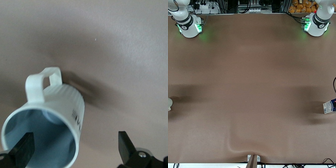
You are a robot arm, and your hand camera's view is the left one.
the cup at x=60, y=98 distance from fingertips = 4.5 centimeters
